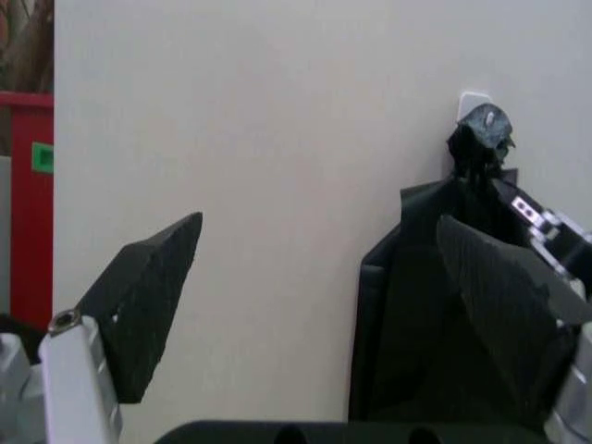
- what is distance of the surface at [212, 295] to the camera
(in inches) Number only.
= 17.4
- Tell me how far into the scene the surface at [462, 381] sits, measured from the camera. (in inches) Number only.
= 18.0
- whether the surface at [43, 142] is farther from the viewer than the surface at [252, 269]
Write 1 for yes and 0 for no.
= 1
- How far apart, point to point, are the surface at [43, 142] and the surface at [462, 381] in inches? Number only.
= 30.4
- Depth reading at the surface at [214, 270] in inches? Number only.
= 17.3
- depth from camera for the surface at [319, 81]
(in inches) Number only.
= 17.0
